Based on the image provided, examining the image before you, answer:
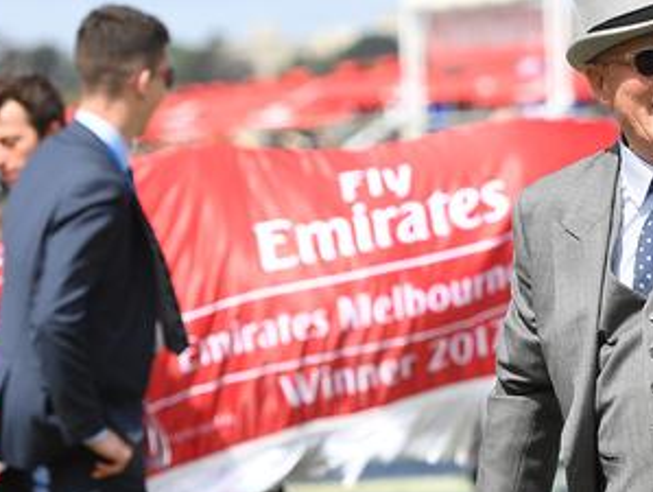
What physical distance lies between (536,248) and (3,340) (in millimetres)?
2173

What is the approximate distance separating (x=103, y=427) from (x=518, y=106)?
2800cm

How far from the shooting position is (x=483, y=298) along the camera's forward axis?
7922mm

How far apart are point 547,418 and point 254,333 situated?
333cm

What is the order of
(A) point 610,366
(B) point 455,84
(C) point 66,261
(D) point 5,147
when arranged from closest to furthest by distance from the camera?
(A) point 610,366 < (C) point 66,261 < (D) point 5,147 < (B) point 455,84

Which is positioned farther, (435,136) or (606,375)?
(435,136)

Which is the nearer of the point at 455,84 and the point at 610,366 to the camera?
the point at 610,366

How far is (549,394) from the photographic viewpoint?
4315 millimetres

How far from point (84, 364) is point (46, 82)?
155 cm

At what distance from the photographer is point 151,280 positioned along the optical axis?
606 centimetres

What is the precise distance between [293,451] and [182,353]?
95cm

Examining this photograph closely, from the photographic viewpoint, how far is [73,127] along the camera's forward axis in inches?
237

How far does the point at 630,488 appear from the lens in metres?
4.00

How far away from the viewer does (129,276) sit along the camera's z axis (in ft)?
19.6

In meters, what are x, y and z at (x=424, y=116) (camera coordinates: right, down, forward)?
(1.19, -1.56, 28.35)

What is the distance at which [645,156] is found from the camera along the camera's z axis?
414cm

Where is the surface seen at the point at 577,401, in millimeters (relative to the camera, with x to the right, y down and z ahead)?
(436, 269, 4055)

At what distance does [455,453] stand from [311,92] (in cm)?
3901

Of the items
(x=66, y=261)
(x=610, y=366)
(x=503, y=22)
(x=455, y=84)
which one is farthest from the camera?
(x=455, y=84)

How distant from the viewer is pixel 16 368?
5987mm

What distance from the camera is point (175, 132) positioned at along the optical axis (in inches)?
1846

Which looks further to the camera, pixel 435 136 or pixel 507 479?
pixel 435 136

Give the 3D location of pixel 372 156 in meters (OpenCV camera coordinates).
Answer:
(0.16, -0.30, 7.98)
